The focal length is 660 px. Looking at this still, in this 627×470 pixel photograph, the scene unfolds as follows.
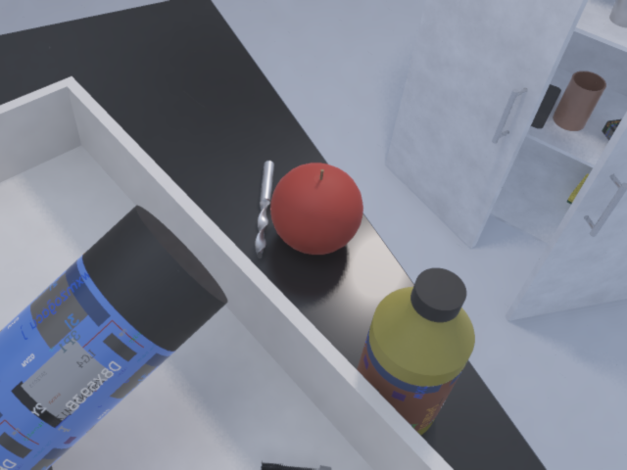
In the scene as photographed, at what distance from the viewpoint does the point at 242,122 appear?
0.680m

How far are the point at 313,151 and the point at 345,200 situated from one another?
14.2cm

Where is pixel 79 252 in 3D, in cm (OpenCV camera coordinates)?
(-20.0, 1.5, 55.4)

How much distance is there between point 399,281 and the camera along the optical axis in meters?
0.570

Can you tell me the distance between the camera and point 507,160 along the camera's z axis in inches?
50.07

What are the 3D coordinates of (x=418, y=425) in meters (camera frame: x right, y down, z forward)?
(0.073, 0.132, 0.462)

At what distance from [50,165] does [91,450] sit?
0.944 feet

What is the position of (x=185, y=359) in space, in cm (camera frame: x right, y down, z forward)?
(-9.8, 9.6, 50.0)

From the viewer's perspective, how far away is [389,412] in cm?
41.2

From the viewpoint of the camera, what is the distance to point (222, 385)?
0.490 meters

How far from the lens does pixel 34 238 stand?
0.559 metres

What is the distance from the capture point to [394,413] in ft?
1.352

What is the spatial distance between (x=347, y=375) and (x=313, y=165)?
195 mm

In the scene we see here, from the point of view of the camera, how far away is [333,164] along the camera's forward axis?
1.609 metres

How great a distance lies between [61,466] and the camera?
1.446 feet
